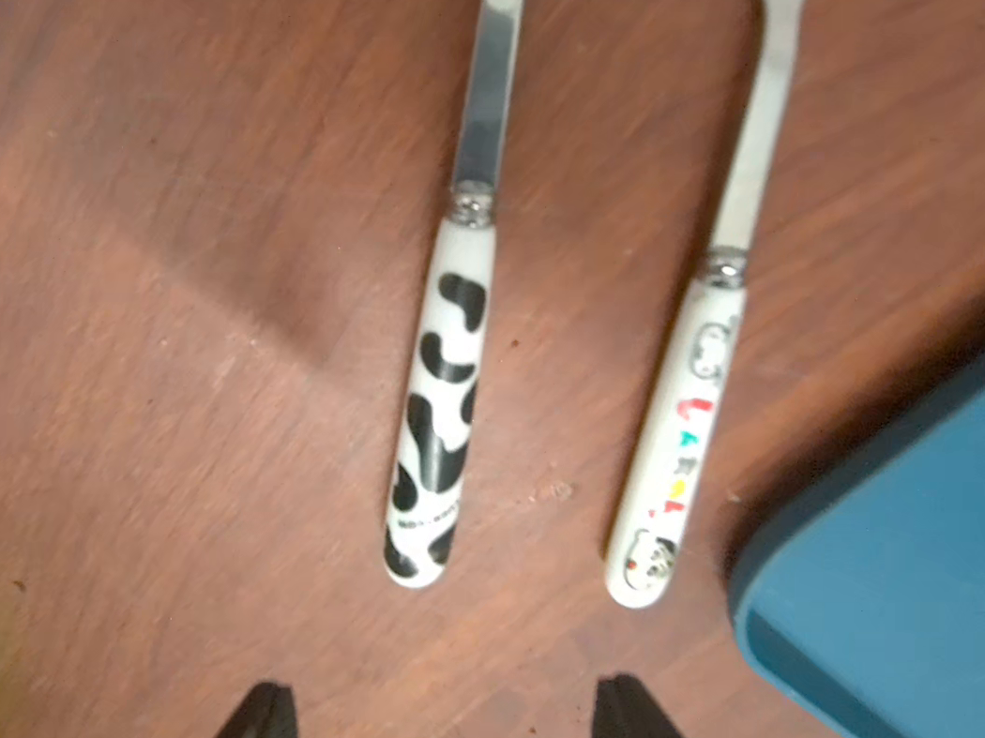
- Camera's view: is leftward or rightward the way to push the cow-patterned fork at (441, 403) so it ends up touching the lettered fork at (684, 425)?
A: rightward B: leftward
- A: rightward
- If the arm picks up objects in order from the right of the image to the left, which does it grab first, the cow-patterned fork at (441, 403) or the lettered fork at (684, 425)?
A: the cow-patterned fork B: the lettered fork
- B: the lettered fork
